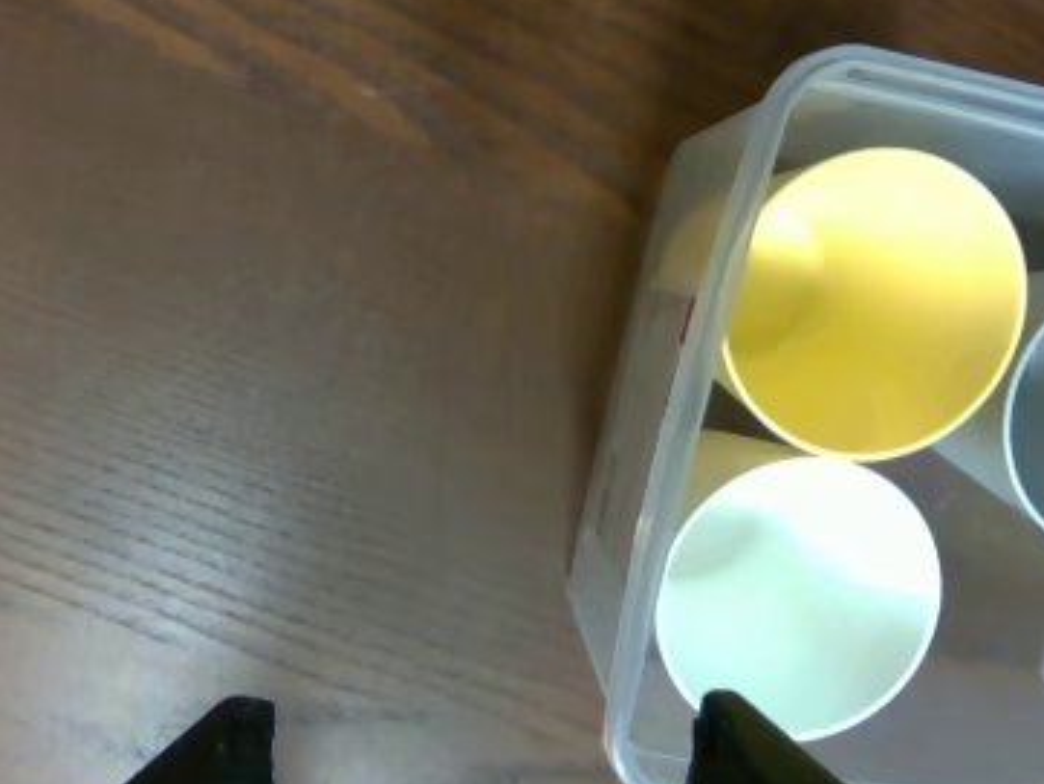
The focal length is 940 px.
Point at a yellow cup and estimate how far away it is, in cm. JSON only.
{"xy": [874, 302], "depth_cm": 27.5}
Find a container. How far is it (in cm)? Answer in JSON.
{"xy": [643, 513], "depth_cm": 22.1}
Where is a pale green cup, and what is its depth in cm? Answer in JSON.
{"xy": [796, 597], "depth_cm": 25.4}
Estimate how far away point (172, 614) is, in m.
0.311
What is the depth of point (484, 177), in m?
0.295
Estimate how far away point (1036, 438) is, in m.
0.285
